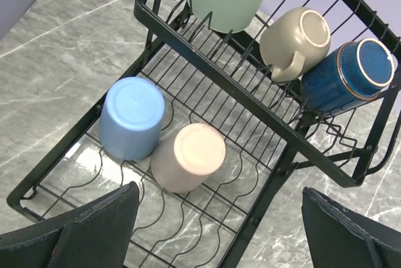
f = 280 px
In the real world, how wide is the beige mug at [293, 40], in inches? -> 2.9 in
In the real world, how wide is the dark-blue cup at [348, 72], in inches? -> 2.4 in
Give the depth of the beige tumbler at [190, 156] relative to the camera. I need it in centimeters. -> 31.3 cm
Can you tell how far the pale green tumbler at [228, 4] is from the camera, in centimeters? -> 26.0 cm
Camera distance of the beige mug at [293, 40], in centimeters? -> 27.8 cm
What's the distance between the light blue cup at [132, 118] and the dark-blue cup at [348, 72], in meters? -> 0.222 m
